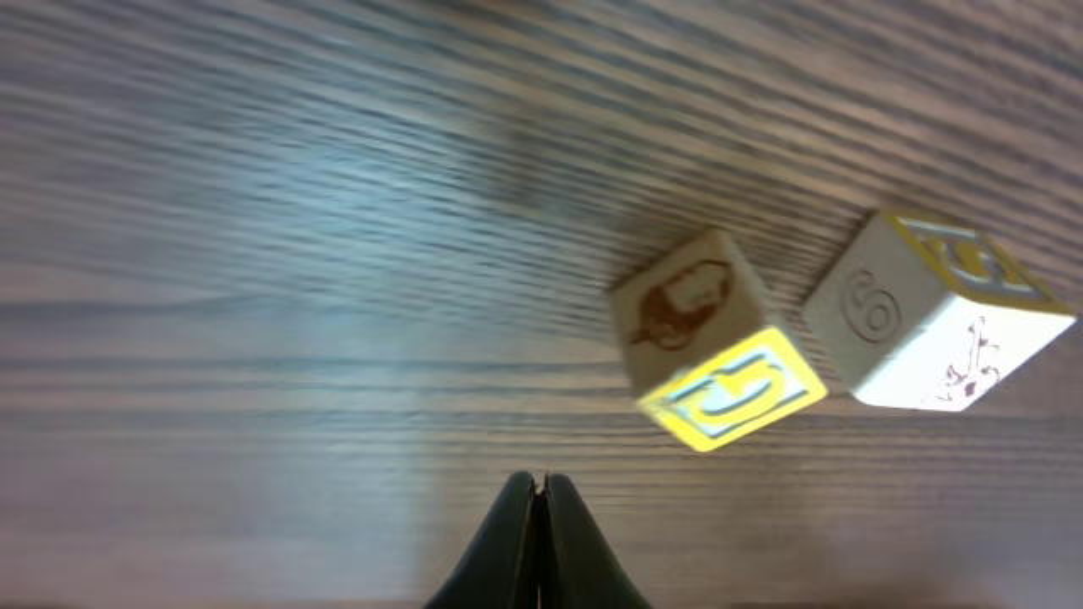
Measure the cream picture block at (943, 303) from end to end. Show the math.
Physical size ~ 4.5 cm
Endpoints: (860, 398), (995, 244)
Size in pixels = sqrt((995 - 860)**2 + (398 - 244)**2) = 205 px
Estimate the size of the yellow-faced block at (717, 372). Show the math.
Physical size ~ 4.0 cm
Endpoints: (654, 266), (752, 430)
Size in pixels = sqrt((752 - 654)**2 + (430 - 266)**2) = 191 px
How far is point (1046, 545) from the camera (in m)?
0.29
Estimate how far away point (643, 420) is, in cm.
16.6
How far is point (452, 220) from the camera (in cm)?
10.9
